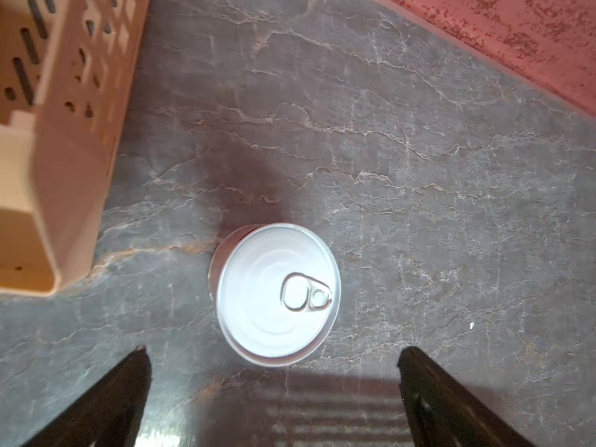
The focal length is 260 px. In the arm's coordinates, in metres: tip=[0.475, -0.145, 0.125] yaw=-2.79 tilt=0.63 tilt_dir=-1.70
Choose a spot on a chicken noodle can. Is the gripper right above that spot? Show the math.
Chicken noodle can: at (273, 272)
Spot straight below the gripper: (245, 320)
Gap right in the image: about 0.016 m
Gap up in the image: about 0.024 m
Image right, in the arm's axes = (cos(yaw), sin(yaw)) = (cos(-2.79), sin(-2.79)) = (-0.939, -0.344)
Image up, in the arm's axes = (-sin(yaw), cos(yaw)) = (0.344, -0.939)
Move = gap right * image right + gap up * image up = 0.016 * (-0.939, -0.344) + 0.024 * (0.344, -0.939) = (-0.007, -0.028) m
Target = tip + move = (0.475, -0.145) + (-0.007, -0.028) = (0.468, -0.173) m
Distance to move = sqrt((-0.007)^2 + (-0.028)^2) = 0.029 m
Lined up (within 0.02 m)? 0.029 >= 0.02, so no
